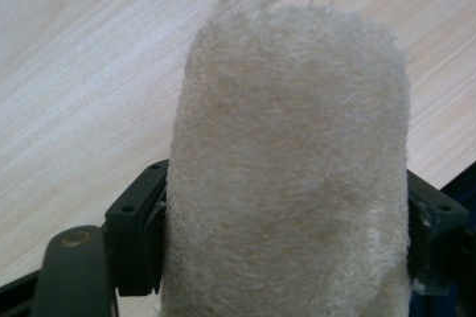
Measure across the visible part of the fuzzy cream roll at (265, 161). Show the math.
Actual span ≈ 5.7 cm
Endpoints: (171, 161), (405, 161)
Apparent span = 405 - 171 = 234 px
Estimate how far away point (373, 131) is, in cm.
6.4
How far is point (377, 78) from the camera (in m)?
0.06
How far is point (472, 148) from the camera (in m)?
0.22
